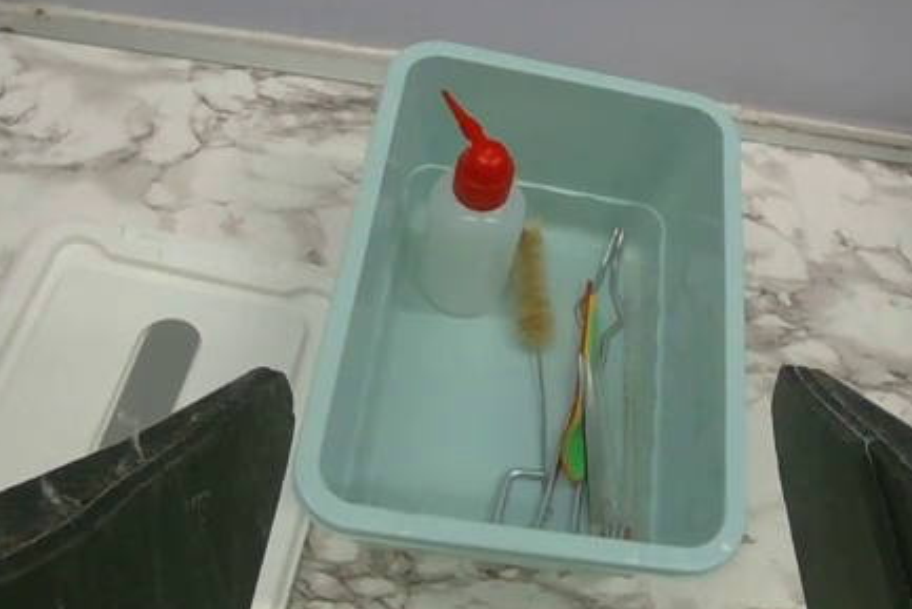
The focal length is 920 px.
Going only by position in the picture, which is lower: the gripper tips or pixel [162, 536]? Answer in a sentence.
In the picture, pixel [162, 536] appears lower than the gripper tips.
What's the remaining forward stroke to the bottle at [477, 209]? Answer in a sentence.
The forward distance from the fingertips along the approach axis to the bottle at [477, 209] is 11.2 in.
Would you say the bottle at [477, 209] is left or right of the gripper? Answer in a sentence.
The side of the gripper that the bottle at [477, 209] is on is the left.
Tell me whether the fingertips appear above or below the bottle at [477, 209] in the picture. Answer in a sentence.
The fingertips appear below the bottle at [477, 209] in the picture.
